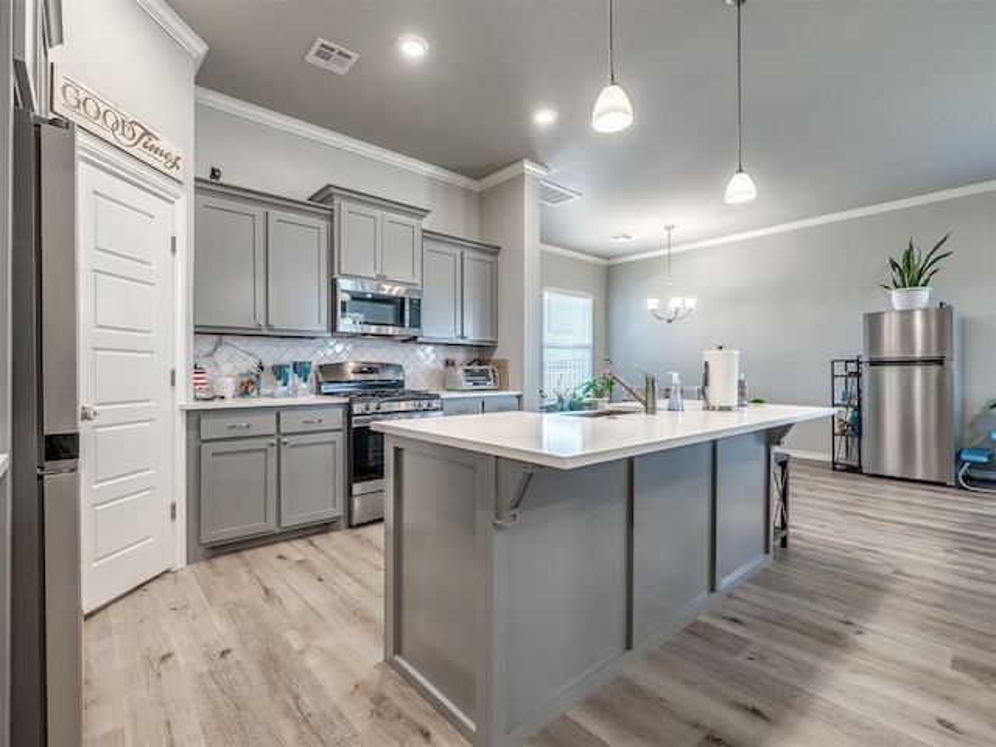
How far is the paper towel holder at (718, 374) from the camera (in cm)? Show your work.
Endpoints: (721, 346), (720, 410)
Physical size ≈ 34.4 cm
Size in pixels = √((721 - 720)² + (410 - 346)²) = 64 px
Focal length ≈ 500 px
Depth = focal length · physical size / size in pixels = 500 · 34.4 / 64 = 268.8 cm
